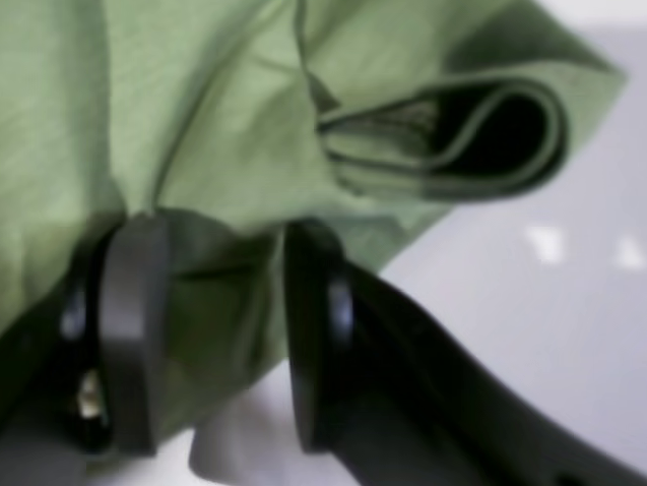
point (69, 85) distance to camera (centimeters): 11.1
point (65, 29) depth from viewpoint (centimeters): 11.1
point (152, 152) z-depth (centimeters): 11.2
